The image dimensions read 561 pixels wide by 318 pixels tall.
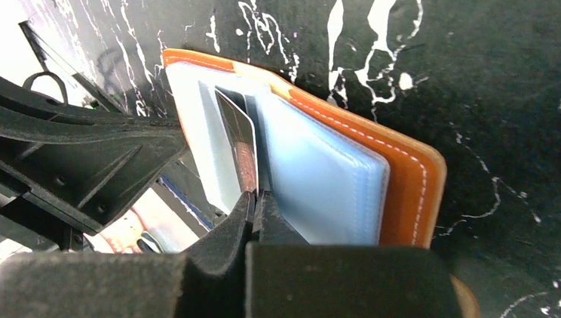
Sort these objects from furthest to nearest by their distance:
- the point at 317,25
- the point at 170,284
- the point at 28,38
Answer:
the point at 28,38
the point at 317,25
the point at 170,284

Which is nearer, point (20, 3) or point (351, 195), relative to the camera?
point (351, 195)

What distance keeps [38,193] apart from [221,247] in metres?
0.14

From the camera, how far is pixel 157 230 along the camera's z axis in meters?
0.60

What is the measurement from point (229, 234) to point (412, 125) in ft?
0.20

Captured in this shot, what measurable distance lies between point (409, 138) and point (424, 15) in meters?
0.03

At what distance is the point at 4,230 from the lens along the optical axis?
6.17 inches

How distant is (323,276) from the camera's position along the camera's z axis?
3.2 cm

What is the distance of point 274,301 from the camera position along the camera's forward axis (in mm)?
31

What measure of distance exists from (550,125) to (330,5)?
6.2 centimetres

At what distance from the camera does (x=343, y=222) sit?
0.346ft

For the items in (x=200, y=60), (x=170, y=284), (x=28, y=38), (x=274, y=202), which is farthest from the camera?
(x=28, y=38)

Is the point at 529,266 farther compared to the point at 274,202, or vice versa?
the point at 274,202

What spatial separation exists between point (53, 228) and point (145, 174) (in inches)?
2.24

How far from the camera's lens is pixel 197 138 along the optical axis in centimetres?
18.7

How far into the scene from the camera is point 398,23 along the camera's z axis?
0.08 m

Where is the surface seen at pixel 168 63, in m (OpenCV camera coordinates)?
(-0.063, -0.054, 0.181)

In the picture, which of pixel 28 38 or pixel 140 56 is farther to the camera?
pixel 28 38

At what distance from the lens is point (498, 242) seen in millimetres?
94

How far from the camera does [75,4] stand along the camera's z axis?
273 mm

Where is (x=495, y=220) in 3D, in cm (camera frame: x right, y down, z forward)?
(5.9, 1.7, 9.1)

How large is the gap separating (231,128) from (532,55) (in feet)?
0.37

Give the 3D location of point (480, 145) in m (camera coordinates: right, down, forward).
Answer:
(0.051, -0.003, 0.083)
